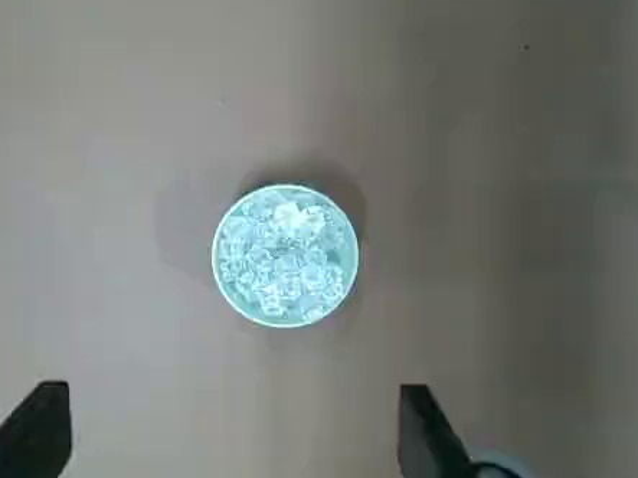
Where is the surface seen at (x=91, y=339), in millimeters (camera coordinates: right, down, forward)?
(-236, 104, 566)

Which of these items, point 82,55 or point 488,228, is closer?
point 82,55

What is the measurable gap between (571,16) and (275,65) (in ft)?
0.949

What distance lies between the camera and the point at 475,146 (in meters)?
0.566

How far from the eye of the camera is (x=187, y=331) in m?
0.574

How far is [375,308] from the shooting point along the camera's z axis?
1.929 ft

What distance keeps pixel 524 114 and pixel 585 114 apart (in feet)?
0.198

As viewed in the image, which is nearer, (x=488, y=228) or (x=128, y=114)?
(x=128, y=114)

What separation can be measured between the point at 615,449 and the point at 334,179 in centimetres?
42.4

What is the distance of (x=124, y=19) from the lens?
51.1 cm

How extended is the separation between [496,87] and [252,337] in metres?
0.350

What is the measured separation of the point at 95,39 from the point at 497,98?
0.396 meters

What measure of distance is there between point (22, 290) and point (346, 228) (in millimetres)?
336

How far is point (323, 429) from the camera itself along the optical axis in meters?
0.607

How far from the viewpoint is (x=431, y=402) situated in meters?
0.131

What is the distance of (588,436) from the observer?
0.635 meters

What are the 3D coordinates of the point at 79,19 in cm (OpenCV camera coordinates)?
(-22.9, -21.1, 50.7)

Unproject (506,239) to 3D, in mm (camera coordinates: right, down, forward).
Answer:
(189, 0, 587)

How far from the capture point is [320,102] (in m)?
0.544

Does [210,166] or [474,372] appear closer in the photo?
[210,166]

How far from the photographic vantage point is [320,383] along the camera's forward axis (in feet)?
1.959
